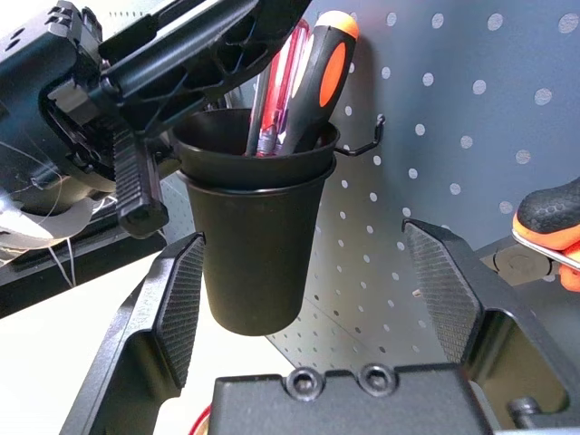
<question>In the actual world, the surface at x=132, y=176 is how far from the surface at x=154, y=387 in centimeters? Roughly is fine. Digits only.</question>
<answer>7</answer>
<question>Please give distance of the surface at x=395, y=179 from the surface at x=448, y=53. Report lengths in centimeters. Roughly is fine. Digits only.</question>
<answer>8</answer>
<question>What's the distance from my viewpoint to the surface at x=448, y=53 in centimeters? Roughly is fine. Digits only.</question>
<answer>18</answer>
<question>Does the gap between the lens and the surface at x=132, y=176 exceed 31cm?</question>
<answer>no</answer>
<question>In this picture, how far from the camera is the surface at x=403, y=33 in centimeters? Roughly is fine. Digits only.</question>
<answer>20</answer>
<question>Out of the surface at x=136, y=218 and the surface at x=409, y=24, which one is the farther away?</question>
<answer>surface at x=409, y=24</answer>
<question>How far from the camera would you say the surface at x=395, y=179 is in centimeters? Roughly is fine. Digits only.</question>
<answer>23</answer>
